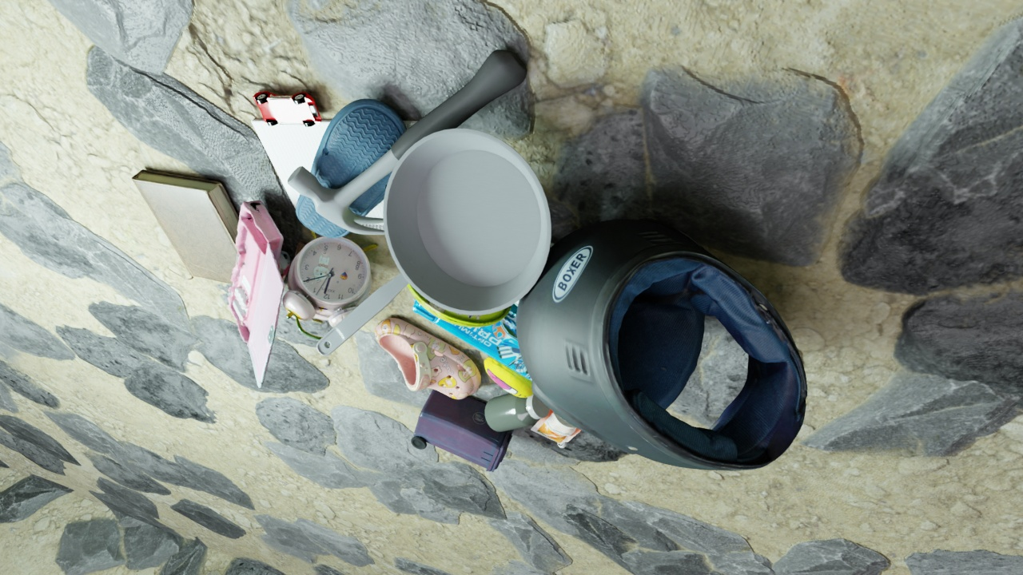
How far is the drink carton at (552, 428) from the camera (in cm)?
124.3
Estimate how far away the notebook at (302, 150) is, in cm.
95.8
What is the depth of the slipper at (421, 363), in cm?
118.4
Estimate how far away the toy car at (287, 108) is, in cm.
89.2
